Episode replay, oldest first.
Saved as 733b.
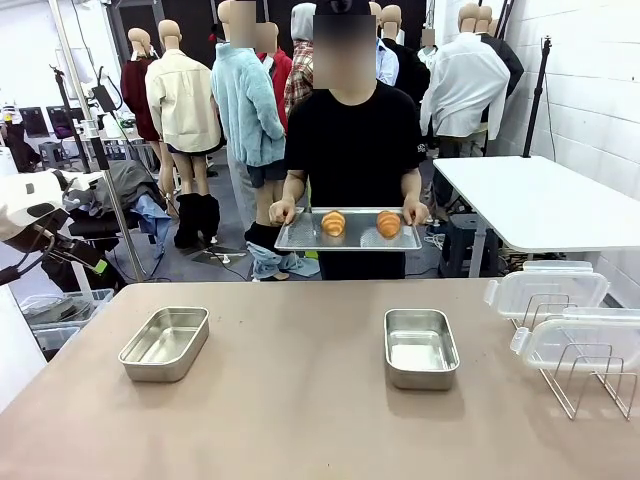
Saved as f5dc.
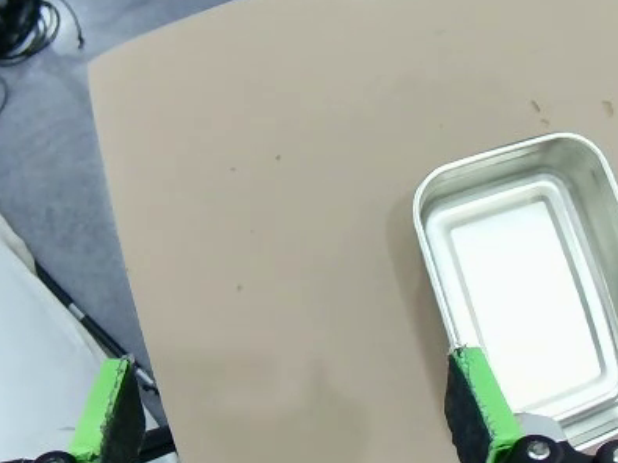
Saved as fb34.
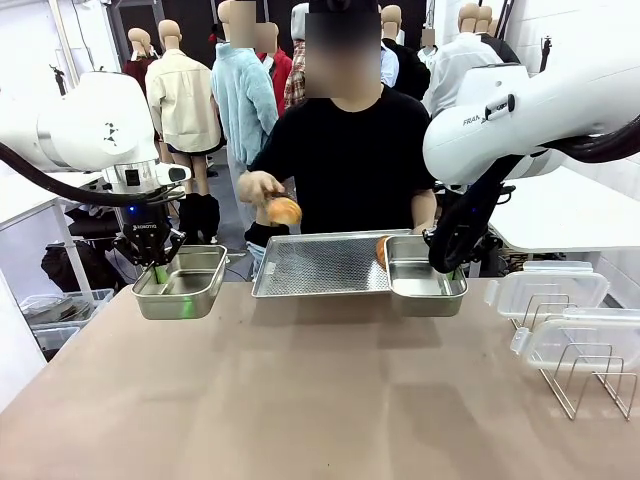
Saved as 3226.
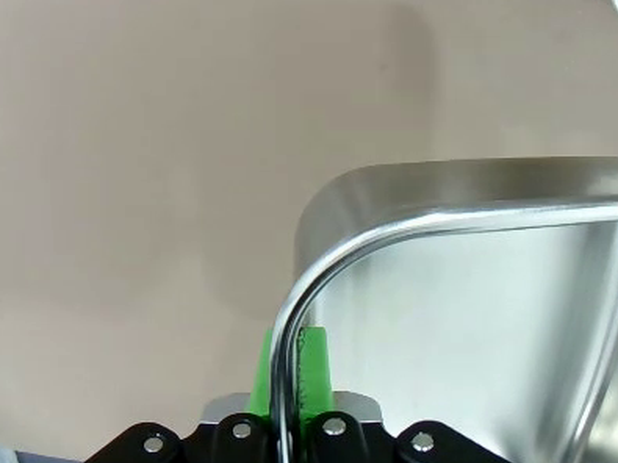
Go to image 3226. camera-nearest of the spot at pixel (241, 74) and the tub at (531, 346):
the tub at (531, 346)
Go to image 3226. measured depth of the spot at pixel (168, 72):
30.6 cm
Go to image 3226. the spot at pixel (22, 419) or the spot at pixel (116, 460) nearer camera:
the spot at pixel (116, 460)
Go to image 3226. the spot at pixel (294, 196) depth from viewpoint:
34.0 cm
